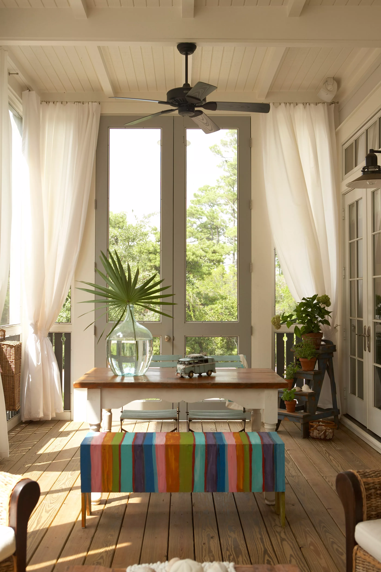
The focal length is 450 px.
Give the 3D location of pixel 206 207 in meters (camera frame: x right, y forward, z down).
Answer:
(0.18, 5.00, -0.87)

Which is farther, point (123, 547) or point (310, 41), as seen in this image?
point (310, 41)

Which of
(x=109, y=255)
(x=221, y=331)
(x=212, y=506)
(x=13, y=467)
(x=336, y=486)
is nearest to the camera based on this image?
(x=336, y=486)

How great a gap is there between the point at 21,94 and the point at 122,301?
2986 millimetres

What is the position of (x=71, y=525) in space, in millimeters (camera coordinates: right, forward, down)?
(-688, 2605, 1379)

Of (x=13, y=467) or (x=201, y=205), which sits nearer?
(x=13, y=467)

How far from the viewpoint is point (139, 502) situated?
9.63ft

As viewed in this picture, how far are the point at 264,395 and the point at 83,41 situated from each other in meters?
3.09

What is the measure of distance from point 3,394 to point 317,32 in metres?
3.84

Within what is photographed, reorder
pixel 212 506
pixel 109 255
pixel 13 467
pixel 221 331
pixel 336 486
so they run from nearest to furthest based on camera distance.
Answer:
1. pixel 336 486
2. pixel 212 506
3. pixel 13 467
4. pixel 109 255
5. pixel 221 331

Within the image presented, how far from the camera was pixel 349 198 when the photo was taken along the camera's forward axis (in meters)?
4.72

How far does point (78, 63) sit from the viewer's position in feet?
14.4

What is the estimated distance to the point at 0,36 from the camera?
361 centimetres

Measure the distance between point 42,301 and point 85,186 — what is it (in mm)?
1302

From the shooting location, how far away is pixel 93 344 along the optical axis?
195 inches

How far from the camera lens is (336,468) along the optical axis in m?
3.48

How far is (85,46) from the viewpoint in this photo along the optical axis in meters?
4.04

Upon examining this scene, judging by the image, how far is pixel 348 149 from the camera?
4.77 m

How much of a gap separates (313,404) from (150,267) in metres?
2.20

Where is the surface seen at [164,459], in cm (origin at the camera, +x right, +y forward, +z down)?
(-14, 251, 96)

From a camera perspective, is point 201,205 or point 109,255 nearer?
point 109,255

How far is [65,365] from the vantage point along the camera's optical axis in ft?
16.4

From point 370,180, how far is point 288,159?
6.33ft
